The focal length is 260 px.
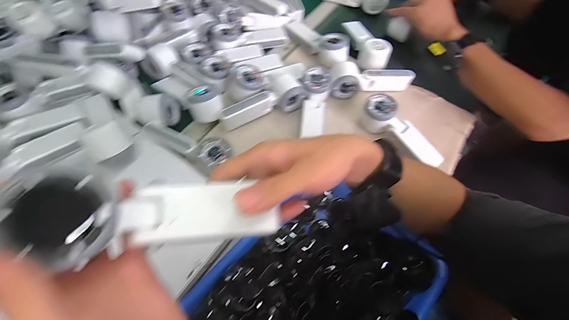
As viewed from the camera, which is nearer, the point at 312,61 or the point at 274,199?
the point at 274,199

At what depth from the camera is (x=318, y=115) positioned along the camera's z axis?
484 millimetres

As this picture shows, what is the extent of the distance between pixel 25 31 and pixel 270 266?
2.056 ft

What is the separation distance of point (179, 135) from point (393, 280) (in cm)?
39.0

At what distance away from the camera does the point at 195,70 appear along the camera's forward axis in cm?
50.7

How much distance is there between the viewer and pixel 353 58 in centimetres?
58.8

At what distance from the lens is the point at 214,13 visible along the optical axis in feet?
1.964

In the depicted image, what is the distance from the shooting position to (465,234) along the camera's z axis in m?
0.314

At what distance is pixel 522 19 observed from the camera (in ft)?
2.080

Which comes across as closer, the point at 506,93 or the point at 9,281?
the point at 9,281

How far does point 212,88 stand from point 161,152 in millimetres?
144

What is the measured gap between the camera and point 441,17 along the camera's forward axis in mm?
533

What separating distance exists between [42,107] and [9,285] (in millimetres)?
465

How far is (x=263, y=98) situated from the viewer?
1.589ft

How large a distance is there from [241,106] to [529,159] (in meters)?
0.738

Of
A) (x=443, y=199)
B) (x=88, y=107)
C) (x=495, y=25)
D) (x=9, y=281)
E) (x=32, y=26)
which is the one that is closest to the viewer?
(x=9, y=281)

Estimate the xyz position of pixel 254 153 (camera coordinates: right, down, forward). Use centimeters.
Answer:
(-2.4, -0.5, 21.4)

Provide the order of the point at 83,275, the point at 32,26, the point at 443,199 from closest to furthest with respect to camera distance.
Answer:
the point at 83,275 → the point at 443,199 → the point at 32,26

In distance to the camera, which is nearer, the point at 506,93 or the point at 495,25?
the point at 506,93

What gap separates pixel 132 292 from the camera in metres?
0.168

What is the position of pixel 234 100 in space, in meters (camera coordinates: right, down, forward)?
(-0.100, -0.121, 0.524)

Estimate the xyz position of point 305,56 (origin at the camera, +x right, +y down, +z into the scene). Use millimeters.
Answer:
(49, -240, 600)

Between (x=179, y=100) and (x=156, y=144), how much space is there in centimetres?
9.9
